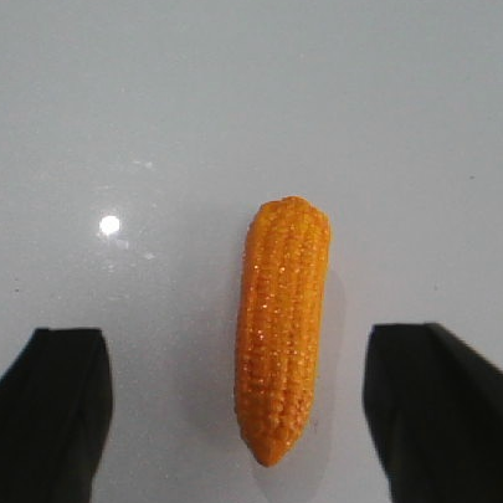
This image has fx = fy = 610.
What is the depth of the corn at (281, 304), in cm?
30.6
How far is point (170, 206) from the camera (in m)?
0.38
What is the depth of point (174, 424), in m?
0.31
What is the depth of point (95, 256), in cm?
36.2
